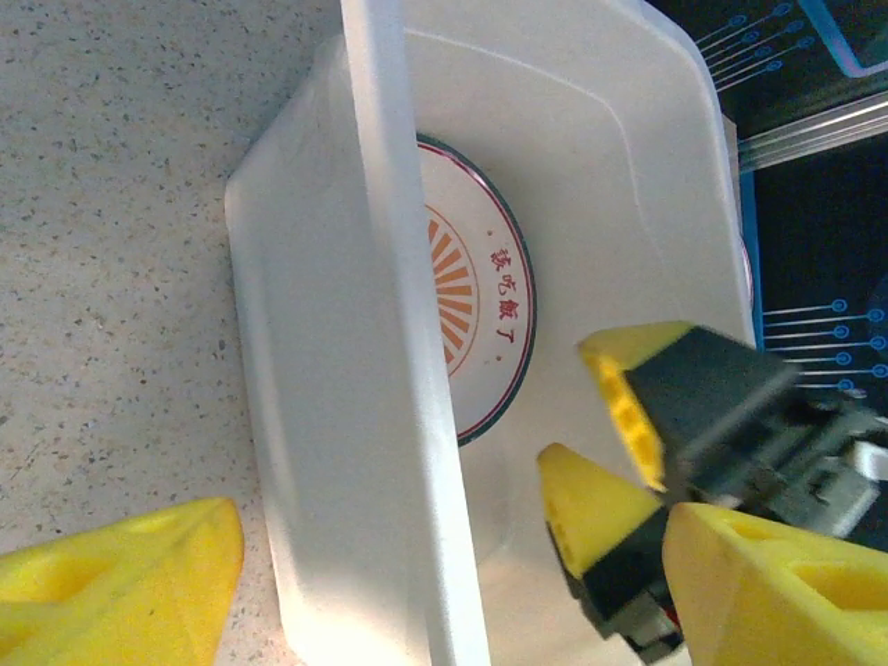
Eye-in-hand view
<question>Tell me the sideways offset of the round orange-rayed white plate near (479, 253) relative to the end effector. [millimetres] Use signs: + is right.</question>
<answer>17</answer>
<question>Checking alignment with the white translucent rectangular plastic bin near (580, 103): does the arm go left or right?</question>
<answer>right</answer>
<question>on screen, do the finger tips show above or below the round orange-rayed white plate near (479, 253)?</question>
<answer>below</answer>
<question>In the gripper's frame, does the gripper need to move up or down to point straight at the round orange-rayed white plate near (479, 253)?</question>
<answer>down</answer>
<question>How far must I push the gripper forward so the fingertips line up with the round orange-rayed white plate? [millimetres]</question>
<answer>269</answer>
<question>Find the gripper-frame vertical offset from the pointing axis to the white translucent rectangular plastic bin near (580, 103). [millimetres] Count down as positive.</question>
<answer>-51</answer>
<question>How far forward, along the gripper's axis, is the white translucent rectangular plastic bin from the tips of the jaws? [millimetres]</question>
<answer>256</answer>
